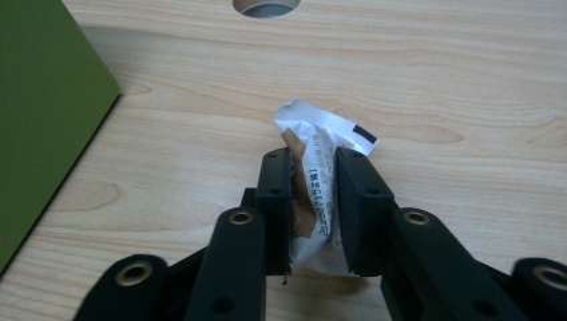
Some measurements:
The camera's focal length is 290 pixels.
measured depth of the packet seen at (321,174) (cm)	9.3
measured depth of the green lid seen at (40,114) (cm)	11.6
measured depth of the point at (507,76) (cm)	15.6
measured depth of the point at (356,99) (cm)	15.2
measured depth of the point at (503,201) (cm)	11.7
